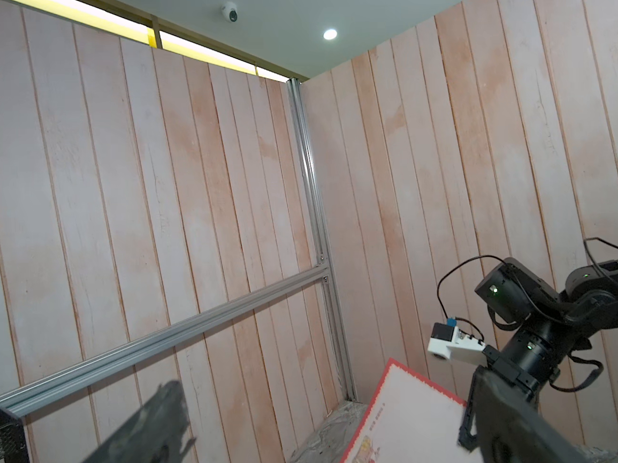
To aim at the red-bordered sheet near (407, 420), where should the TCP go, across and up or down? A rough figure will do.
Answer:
right: 10 centimetres / down: 34 centimetres
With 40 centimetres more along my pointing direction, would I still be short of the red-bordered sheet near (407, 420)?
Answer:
no
